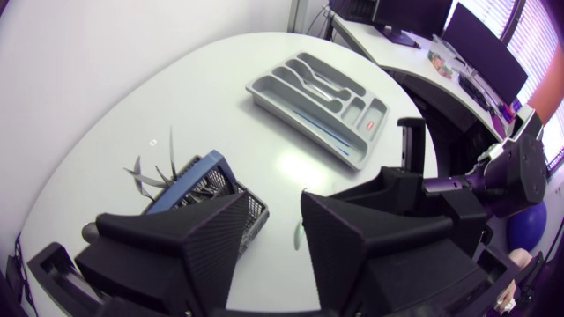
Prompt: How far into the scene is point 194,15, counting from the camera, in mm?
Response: 606 millimetres.

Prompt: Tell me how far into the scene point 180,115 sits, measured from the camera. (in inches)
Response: 20.0 inches.

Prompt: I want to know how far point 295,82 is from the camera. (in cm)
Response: 58.0 centimetres.

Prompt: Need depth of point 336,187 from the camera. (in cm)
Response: 43.1 centimetres.

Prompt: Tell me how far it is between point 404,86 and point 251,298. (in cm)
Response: 224.9 centimetres.

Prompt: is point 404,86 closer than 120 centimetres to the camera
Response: No.

